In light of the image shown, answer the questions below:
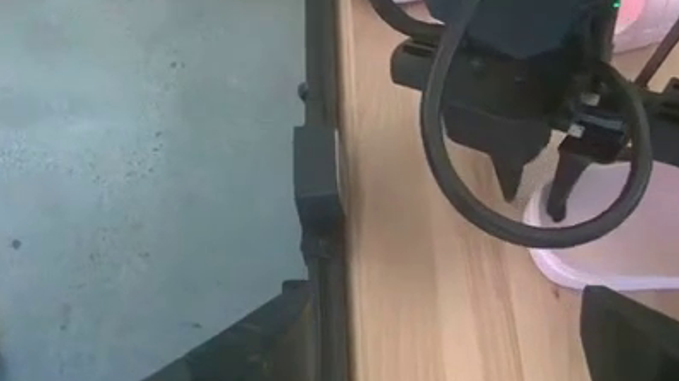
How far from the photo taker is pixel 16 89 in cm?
137.9

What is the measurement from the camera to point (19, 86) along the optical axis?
1.383 metres

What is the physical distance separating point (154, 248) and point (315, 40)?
2.950ft

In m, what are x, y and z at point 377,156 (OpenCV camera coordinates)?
(0.027, -0.023, 0.378)

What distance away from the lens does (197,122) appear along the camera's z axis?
1329 mm

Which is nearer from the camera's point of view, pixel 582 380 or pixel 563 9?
pixel 563 9

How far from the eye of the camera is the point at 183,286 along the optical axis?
116.5cm

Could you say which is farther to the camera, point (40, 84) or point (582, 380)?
point (40, 84)

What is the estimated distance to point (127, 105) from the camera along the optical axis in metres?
1.355

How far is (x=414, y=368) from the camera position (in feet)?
1.044

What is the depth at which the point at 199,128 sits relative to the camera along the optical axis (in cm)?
132.0

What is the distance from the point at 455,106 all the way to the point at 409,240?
0.405 ft

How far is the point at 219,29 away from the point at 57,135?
17.56 inches

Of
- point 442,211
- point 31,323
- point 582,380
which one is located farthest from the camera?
point 31,323

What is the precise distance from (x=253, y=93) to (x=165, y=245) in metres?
0.408

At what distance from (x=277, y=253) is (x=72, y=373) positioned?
44.2cm

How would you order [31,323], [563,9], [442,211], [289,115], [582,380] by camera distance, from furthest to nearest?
[289,115]
[31,323]
[442,211]
[582,380]
[563,9]

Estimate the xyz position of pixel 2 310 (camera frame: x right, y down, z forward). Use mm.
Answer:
(-654, 237, 1160)

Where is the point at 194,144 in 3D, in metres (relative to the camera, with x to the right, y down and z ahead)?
(-0.320, -0.102, 1.304)

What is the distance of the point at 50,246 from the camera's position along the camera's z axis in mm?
1213

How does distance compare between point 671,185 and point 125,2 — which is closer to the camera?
point 671,185

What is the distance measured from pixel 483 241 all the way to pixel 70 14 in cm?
141.9

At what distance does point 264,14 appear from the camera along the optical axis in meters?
1.452
